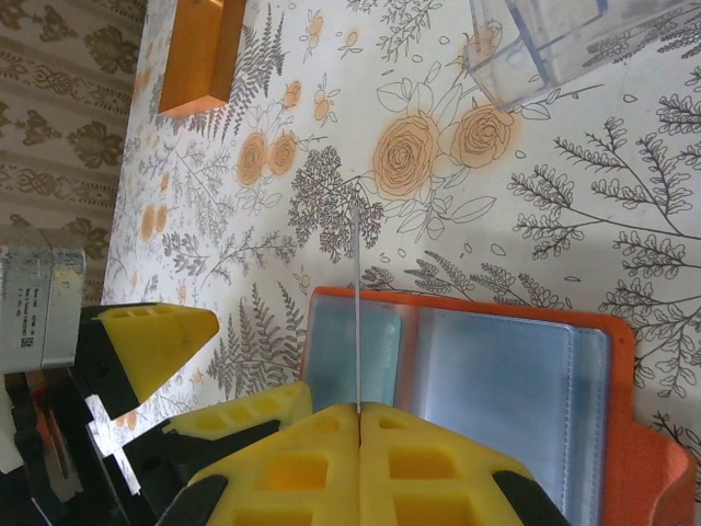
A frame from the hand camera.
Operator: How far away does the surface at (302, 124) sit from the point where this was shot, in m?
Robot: about 0.268 m
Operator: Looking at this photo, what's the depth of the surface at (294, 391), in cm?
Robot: about 17.9 cm
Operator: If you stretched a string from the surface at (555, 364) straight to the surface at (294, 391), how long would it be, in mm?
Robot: about 102 mm
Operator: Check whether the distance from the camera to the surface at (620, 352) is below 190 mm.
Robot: yes
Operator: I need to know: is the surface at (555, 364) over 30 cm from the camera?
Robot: no
